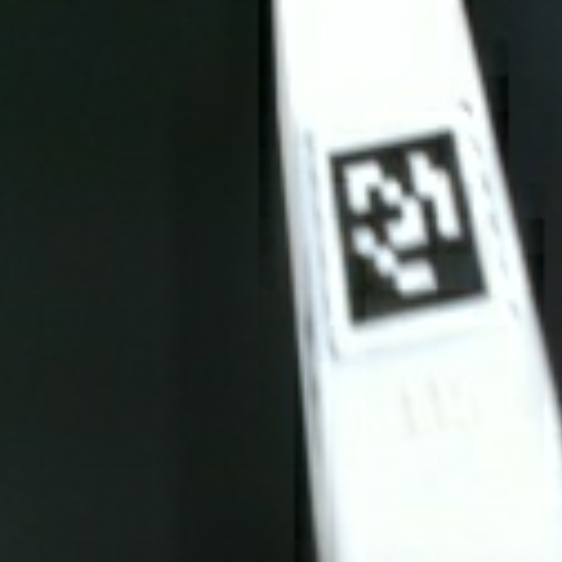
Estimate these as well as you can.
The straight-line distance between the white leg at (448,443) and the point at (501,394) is 0.3 in.
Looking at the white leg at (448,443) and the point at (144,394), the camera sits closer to the white leg at (448,443).
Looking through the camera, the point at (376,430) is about 3.6 in away.
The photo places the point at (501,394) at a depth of 3.6 in.
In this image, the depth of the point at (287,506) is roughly 4.8 in.
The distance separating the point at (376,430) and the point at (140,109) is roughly 3.5 in.
